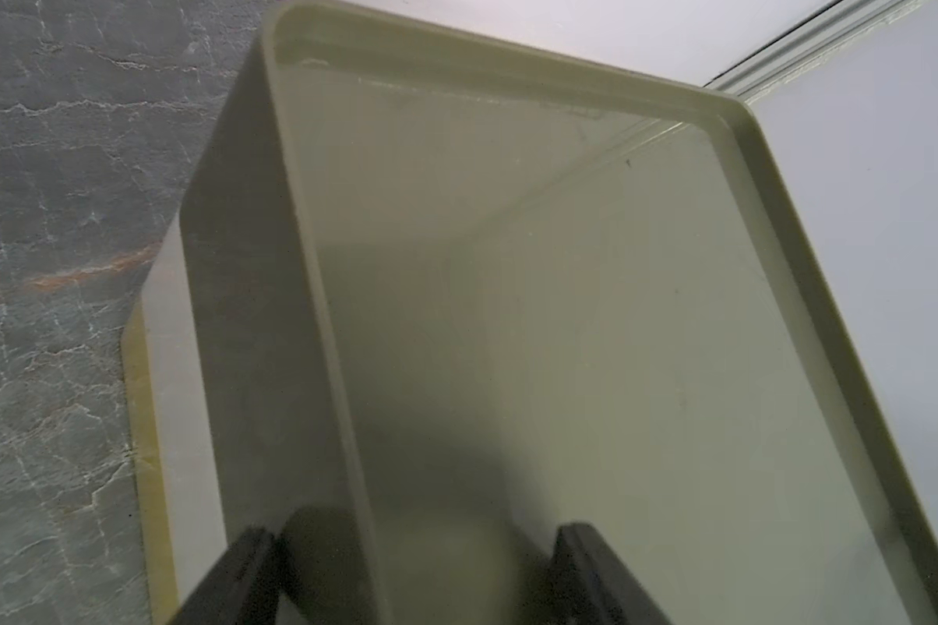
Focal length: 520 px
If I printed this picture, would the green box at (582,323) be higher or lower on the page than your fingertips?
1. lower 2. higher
2
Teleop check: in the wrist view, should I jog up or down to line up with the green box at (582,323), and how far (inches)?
0.7 in up
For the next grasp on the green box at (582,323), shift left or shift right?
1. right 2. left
1
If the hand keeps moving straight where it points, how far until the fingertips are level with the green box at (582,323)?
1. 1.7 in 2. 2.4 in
1
